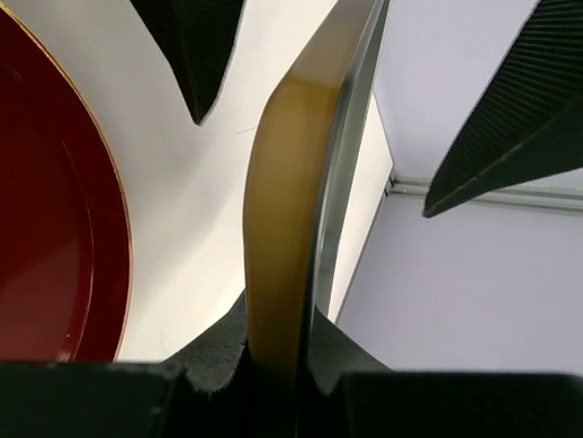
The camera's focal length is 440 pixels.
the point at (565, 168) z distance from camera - 0.098 meters
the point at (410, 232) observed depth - 0.774 meters
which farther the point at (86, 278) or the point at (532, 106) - The point at (86, 278)
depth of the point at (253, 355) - 0.080 meters
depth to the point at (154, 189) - 0.313 meters
